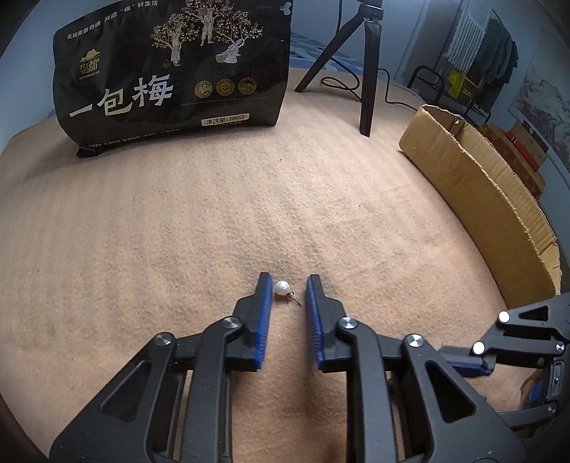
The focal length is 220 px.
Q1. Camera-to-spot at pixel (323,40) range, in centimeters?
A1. approximately 111.9 centimetres

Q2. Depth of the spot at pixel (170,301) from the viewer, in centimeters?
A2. approximately 10.5 centimetres

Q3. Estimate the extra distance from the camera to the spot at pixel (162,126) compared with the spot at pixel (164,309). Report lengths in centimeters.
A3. approximately 6.4 centimetres

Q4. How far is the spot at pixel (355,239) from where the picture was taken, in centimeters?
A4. approximately 14.7 centimetres

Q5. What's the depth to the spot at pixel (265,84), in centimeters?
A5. approximately 16.9 centimetres

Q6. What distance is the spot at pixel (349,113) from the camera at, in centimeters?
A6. approximately 26.7 centimetres

